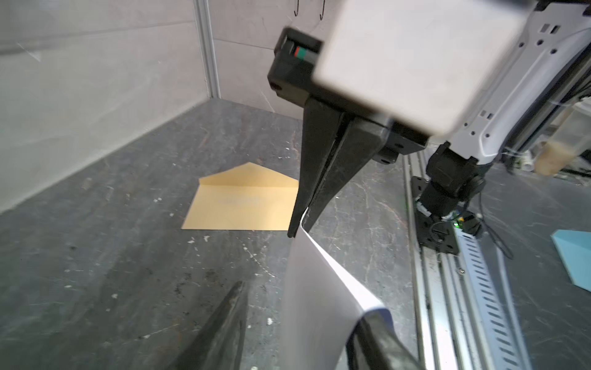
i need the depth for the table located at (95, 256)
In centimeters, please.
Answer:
33 cm
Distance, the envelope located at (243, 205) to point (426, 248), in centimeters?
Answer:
36 cm
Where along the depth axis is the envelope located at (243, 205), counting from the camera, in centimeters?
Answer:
43 cm
